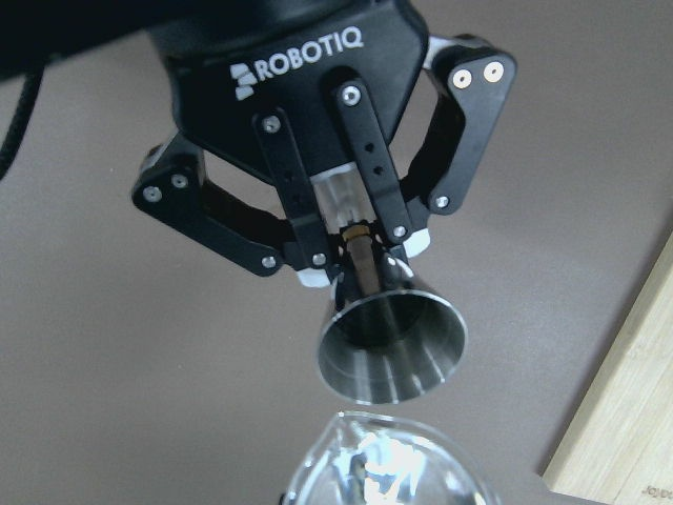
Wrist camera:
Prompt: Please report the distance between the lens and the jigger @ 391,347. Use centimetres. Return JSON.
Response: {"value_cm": 17.3}

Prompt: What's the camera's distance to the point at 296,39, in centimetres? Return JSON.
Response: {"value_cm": 14.0}

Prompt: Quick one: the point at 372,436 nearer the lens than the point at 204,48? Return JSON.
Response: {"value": false}

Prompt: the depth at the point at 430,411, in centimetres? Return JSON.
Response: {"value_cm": 40.7}

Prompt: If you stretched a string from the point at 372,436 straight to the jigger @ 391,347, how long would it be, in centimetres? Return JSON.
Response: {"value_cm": 25.8}

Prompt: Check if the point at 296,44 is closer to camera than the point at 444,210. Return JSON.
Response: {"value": true}

